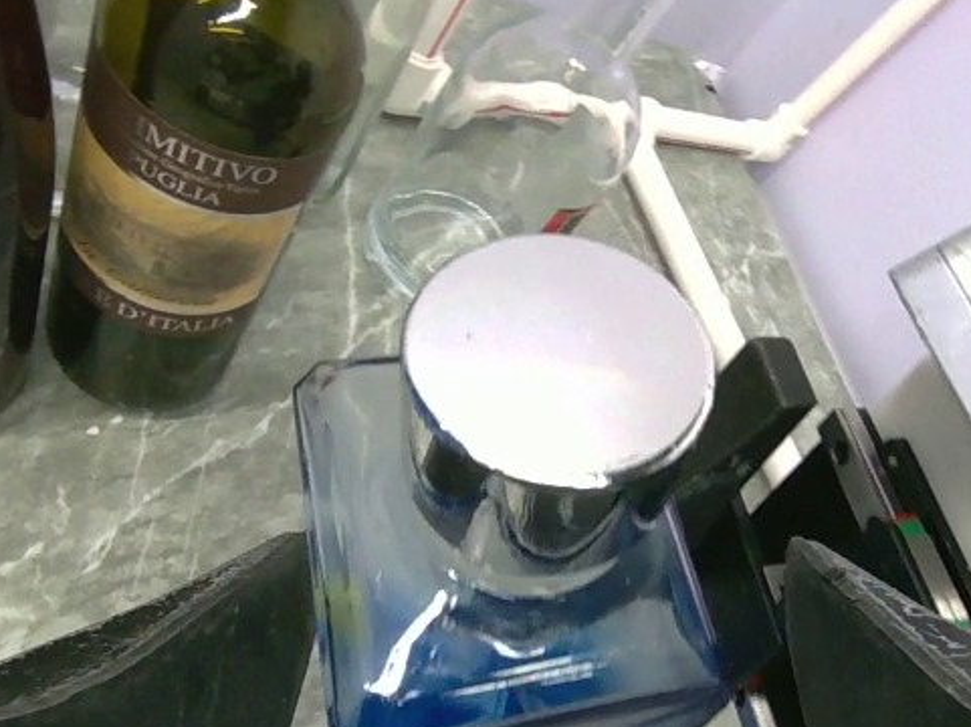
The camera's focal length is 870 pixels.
Rebuilding this photo as paper cutout layers, should the silver cap at <556, 356> be placed in front of the bottle at <223, 63>?
Answer: yes
Suppose you stand behind the camera facing the same way. Which shoulder, left or right, is the bottle at <223, 63> closer to?
Answer: left
If this photo is mirrored horizontally, which side of the silver cap at <556, 356> will the bottle at <223, 63> be on, right or left?
Answer: right
